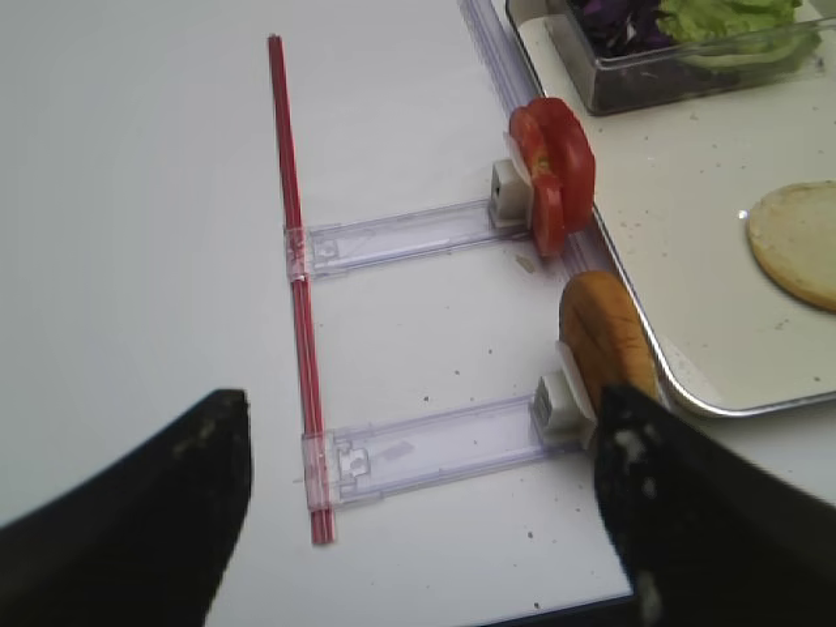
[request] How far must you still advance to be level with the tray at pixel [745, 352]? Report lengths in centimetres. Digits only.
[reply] 20.8
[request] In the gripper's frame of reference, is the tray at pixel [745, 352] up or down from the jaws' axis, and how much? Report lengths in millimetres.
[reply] down by 92
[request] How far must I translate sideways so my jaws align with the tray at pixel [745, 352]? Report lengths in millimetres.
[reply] right by 178
